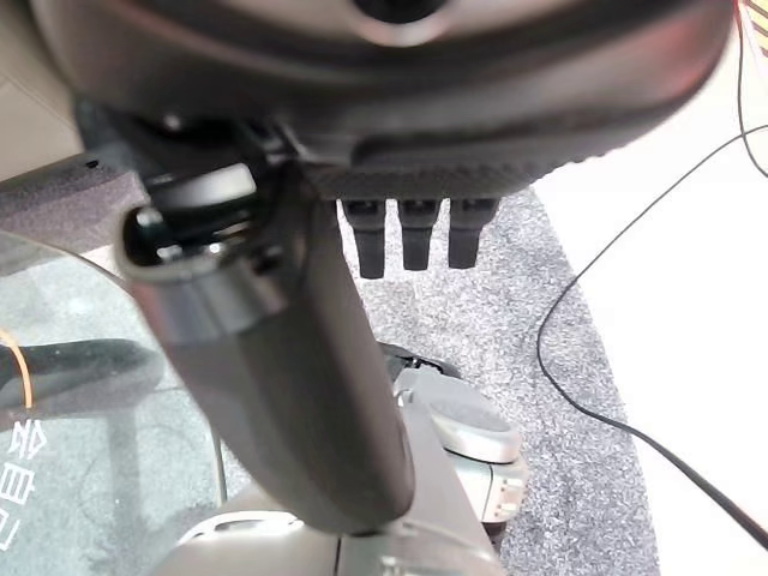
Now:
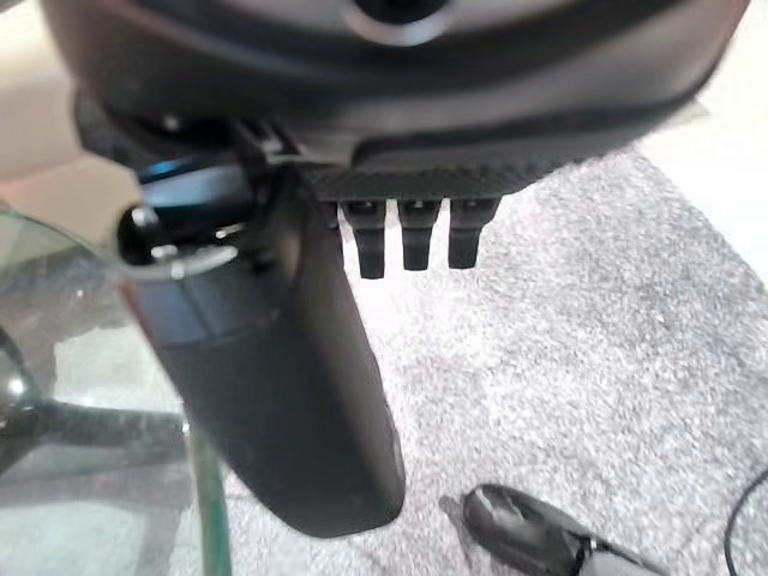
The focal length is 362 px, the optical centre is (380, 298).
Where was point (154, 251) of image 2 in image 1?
on the gripper
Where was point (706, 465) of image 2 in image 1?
[483, 307]
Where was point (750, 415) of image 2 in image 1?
[511, 273]
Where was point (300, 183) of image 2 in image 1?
on the gripper
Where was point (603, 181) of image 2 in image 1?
hidden
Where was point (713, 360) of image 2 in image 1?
[493, 240]
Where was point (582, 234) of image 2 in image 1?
hidden
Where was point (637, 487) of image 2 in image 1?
[444, 327]
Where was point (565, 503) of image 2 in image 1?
[403, 344]
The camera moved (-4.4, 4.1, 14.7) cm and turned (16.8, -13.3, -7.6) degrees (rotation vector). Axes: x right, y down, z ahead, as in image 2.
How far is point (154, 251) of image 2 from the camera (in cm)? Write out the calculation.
In image 1: it moves with the camera, so can't triangulate
Depth by eye ≈ 5.6 cm
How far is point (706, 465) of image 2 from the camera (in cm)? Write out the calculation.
In image 1: (483, 307)
Lens distortion: small
Corrected for the turn = (483, 307) rotated by (-16.8, 13.3, 7.6) degrees = (582, 447)
Parallax in x = 582 − 706 = -124 px
Pixels from centre = 582 − 380 = 202 px
Depth = (focal length × move right − pixels from centre × move ahead) / parallax = (362 × (-4.4) − 202 × 14.7) / (-124) = (-1592.8 − 2969.4) / (-124) = -4562.2 / (-124) = 36.8 cm
